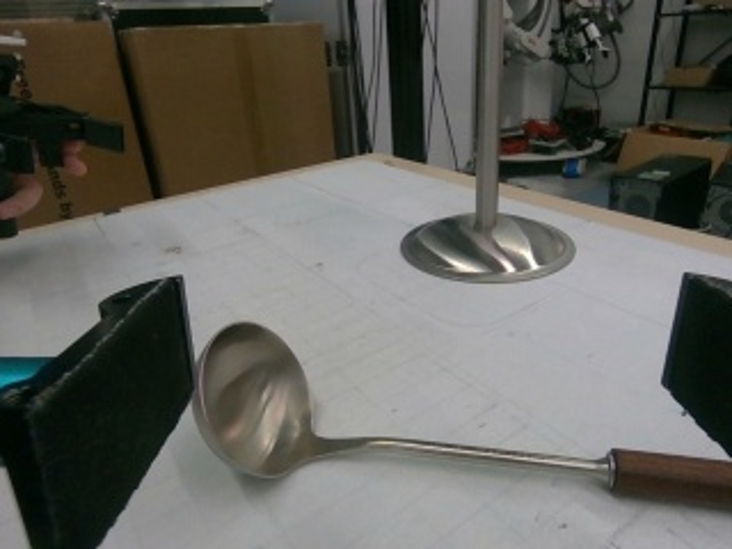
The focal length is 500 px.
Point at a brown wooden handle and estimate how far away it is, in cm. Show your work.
Location: (712, 483)
Endpoints: (697, 503), (703, 459)
Size in pixels = √((703 − 697)² + (503 − 459)²) = 44 px
Physical size ≈ 1.6 cm
Depth = focal length × physical size / size in pixels = 500 × 1.6 / 44 = 18.2 cm
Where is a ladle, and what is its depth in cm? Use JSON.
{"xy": [252, 399], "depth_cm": 22.9}
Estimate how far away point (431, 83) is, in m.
1.909
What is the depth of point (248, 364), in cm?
23.3
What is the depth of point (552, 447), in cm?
22.0
